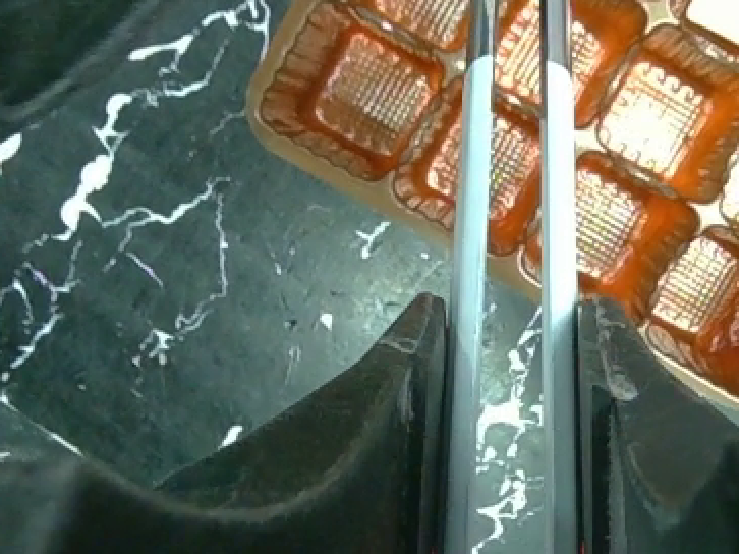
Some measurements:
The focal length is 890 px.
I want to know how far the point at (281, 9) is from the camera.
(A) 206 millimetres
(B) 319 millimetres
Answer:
(B) 319 millimetres
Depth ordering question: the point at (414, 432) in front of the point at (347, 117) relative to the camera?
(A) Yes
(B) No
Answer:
(A) Yes
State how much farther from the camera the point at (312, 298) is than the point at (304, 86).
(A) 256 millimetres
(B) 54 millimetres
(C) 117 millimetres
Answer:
(B) 54 millimetres
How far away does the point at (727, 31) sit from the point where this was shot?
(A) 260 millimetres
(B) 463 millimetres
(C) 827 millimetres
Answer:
(A) 260 millimetres
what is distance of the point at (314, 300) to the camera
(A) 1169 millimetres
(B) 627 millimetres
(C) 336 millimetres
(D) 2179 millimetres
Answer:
(C) 336 millimetres
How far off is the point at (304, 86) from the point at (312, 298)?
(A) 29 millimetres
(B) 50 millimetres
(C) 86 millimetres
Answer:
(C) 86 millimetres
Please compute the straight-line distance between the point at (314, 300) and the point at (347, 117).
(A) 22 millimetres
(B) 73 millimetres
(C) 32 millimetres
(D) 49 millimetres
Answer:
(B) 73 millimetres
